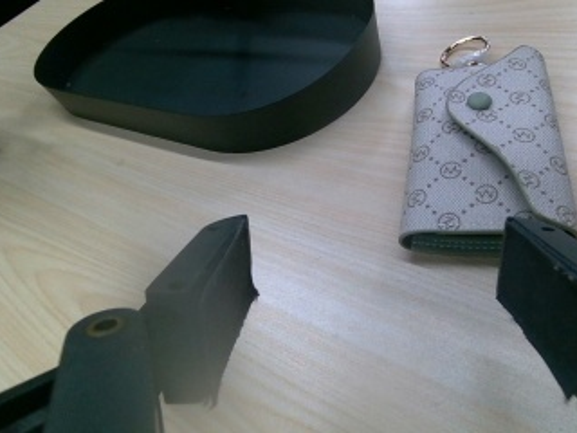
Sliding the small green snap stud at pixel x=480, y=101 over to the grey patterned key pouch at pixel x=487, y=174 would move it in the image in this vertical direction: down.
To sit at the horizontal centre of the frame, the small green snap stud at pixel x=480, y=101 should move left.
